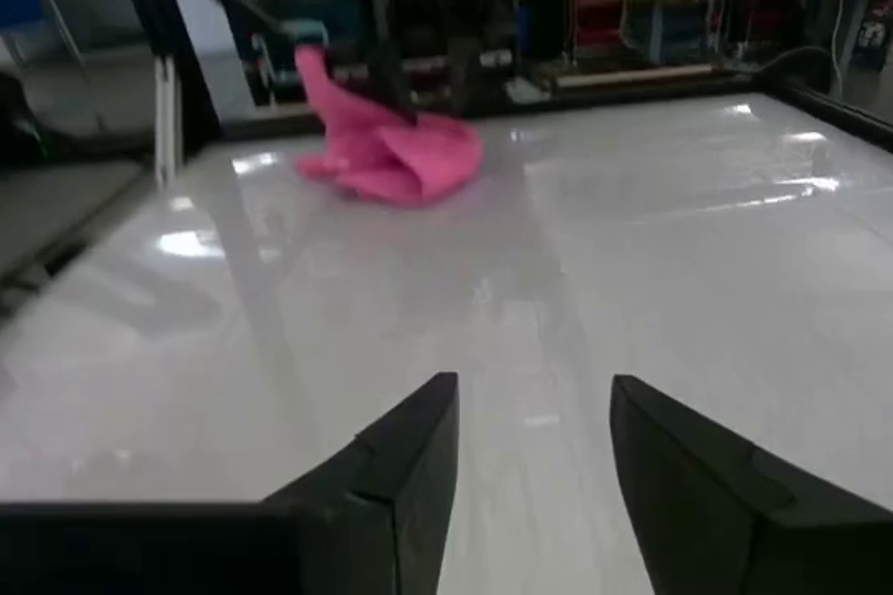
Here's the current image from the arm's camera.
Operator: left or right to line up w/ the small bright pink looped-pile towel at (404,164)?
(a) right
(b) left
Robot: b
Operator: Quick check: fingertips to the small bright pink looped-pile towel at (404,164), along the approach axis, how far?
(a) 16 inches
(b) 9 inches
Robot: a
